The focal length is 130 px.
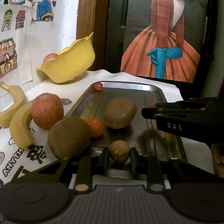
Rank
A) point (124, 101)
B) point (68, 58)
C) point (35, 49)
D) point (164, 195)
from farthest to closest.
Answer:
point (35, 49) > point (68, 58) > point (124, 101) > point (164, 195)

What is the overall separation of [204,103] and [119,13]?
0.711 m

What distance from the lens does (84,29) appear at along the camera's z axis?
46.2 cm

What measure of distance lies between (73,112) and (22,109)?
11.1cm

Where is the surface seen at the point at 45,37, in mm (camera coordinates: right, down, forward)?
(-253, -285, 374)

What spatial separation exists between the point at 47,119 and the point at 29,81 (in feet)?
0.873

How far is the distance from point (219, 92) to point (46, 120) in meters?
1.018

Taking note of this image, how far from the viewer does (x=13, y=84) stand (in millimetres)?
289

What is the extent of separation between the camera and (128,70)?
0.787 metres

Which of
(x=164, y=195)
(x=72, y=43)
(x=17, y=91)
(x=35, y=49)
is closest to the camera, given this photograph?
(x=164, y=195)

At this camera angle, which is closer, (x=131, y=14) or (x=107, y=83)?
(x=107, y=83)

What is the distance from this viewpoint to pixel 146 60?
75.3cm

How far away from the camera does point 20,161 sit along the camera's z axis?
0.146 meters

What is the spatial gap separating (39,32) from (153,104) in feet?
1.469

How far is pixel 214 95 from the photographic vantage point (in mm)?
739

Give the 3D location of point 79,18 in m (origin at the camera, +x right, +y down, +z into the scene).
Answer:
(-0.146, -0.408, 0.433)

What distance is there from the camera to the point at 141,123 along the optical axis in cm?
24.1

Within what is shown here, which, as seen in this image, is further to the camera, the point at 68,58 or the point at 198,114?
the point at 68,58

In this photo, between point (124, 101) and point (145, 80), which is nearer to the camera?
point (124, 101)

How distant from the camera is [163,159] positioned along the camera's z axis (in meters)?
0.168

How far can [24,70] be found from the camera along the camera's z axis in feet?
1.068

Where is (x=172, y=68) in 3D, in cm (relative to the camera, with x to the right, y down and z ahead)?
(41.6, -30.8, 79.0)

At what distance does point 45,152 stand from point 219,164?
253 millimetres
